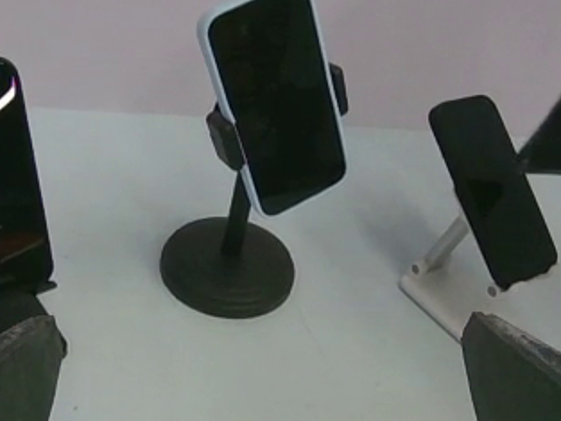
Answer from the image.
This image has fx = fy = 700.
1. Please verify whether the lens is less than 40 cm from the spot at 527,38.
no
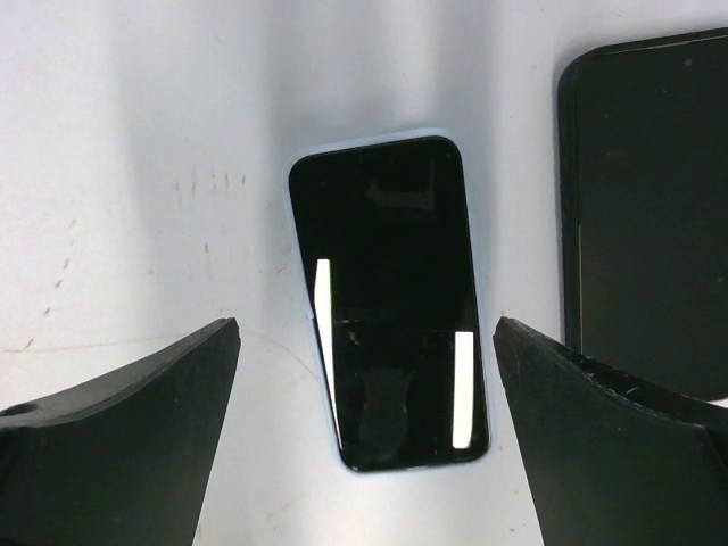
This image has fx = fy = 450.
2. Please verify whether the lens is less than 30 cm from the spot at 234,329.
yes
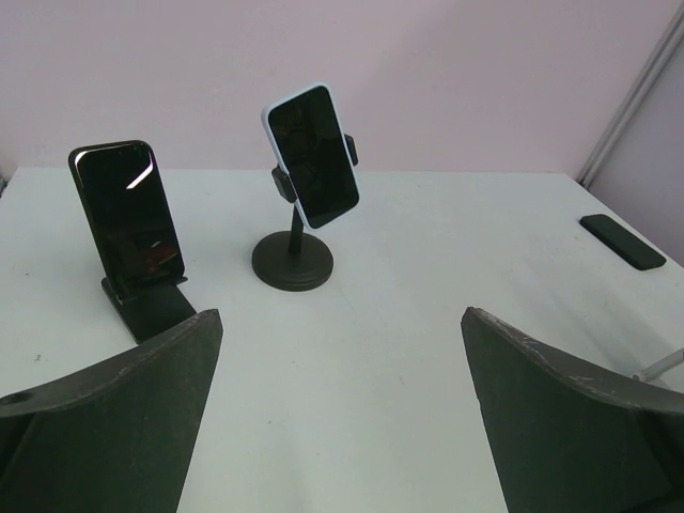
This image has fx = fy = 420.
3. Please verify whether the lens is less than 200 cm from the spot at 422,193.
yes
